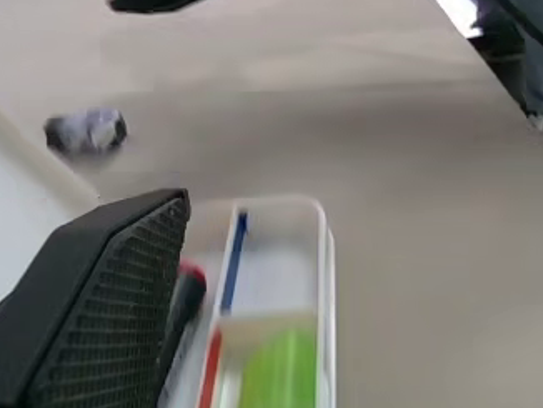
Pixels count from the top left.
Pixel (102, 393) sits 7.4cm from the camera.
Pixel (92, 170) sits 34.7cm from the camera.
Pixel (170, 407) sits 22.4cm from the camera.
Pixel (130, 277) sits 8.2cm from the camera.
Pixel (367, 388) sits 21.5cm from the camera.
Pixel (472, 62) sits 36.2cm from the camera.
